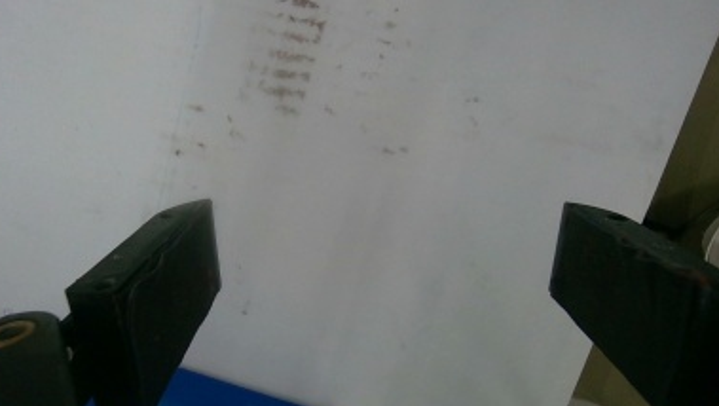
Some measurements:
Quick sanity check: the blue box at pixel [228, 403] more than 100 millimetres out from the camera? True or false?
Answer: true
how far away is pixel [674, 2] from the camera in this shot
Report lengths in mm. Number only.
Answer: 242
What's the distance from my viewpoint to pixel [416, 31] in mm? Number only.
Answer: 250
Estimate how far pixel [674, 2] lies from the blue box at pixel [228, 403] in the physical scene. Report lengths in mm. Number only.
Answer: 365
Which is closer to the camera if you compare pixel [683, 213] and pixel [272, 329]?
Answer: pixel [272, 329]
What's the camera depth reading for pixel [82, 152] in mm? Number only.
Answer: 269
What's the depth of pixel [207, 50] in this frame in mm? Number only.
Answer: 257
